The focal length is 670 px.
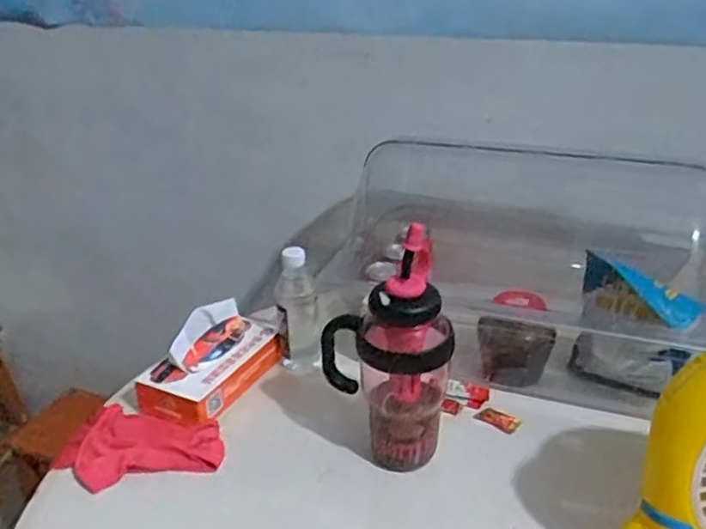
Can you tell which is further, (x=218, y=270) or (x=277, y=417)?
(x=218, y=270)

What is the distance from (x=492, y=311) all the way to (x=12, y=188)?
44.16 inches

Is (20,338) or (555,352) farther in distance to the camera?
(20,338)

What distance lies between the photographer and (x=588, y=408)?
895 mm

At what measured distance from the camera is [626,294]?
2.756 feet

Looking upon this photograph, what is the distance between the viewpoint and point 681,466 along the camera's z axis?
59.5 cm

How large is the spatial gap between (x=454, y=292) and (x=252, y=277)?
47.7cm

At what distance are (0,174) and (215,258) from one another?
495mm

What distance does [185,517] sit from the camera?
2.443 feet

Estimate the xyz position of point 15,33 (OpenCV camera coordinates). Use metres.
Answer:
(-0.676, -0.461, 1.344)

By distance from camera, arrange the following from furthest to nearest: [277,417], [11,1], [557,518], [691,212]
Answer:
1. [11,1]
2. [691,212]
3. [277,417]
4. [557,518]

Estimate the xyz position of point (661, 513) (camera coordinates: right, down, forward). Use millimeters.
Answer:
(279, 225, 608)

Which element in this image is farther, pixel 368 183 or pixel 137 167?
pixel 137 167

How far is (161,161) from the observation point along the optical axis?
1.339 meters

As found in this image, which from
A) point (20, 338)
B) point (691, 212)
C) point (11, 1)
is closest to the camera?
point (691, 212)

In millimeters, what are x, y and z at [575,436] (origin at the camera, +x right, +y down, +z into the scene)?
(282, 218, 851)

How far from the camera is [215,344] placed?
945 millimetres

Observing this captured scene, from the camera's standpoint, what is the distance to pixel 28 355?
1.704m

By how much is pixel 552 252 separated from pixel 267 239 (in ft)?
1.906

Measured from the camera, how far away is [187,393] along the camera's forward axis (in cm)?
87.5

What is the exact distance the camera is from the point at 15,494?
1.776m

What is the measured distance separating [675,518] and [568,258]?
582 mm

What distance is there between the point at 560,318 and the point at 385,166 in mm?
371
